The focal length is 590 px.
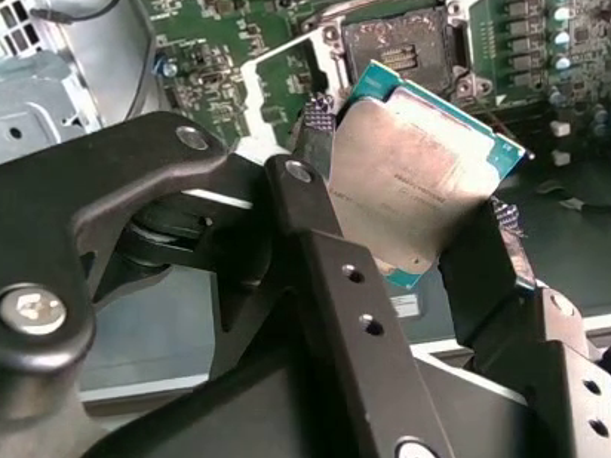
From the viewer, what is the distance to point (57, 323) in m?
0.07

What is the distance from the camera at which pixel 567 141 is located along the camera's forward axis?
35.3 cm

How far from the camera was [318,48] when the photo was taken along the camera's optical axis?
1.072 ft

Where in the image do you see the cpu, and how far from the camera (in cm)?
(418, 177), 13.7 cm

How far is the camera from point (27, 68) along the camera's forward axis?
288 mm

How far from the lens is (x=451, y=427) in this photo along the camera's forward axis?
0.254 feet

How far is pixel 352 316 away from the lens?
0.263 ft

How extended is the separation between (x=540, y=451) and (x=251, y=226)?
61mm

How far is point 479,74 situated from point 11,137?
25.4 centimetres

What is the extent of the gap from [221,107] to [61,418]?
31.8 centimetres

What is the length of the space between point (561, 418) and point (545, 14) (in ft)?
0.96

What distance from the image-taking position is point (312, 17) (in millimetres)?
330

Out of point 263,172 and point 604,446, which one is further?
point 263,172

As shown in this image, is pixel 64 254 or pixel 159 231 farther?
pixel 159 231

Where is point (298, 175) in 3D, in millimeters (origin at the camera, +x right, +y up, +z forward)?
(-1, 10, 113)

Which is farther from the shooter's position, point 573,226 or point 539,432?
point 573,226

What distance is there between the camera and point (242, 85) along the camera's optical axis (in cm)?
35.9

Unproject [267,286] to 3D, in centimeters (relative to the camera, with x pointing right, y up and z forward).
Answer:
(-0.6, -1.0, 9.9)
